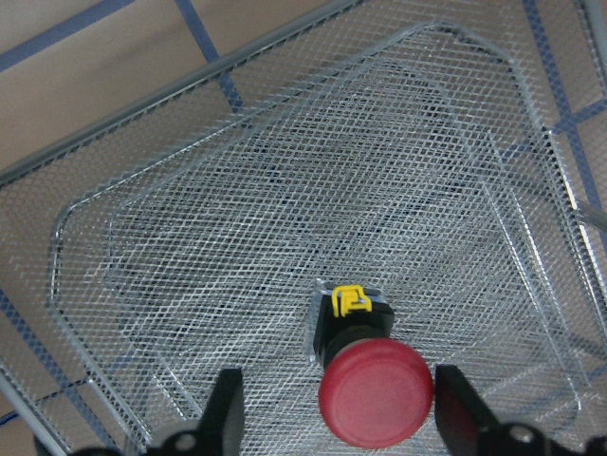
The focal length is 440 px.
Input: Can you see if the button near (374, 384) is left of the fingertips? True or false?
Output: False
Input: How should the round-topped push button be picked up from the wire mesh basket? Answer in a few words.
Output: Grip it gently by its sides.
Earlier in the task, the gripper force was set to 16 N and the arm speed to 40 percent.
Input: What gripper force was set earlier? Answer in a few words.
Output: 16 N
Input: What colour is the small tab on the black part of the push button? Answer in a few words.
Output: Yellow
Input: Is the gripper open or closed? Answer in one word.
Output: Open
